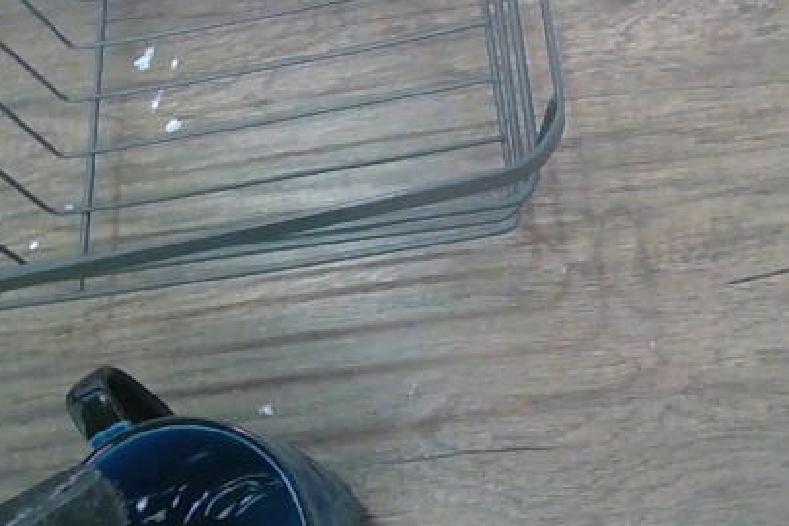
[request] As pictured, is the rack @ <242, 43> to the right or the left of the gripper fingers?
[reply] left
[request] Moving the gripper 80 cm ahead, are its fingertips carried past the rack @ <242, 43>?
[reply] Yes
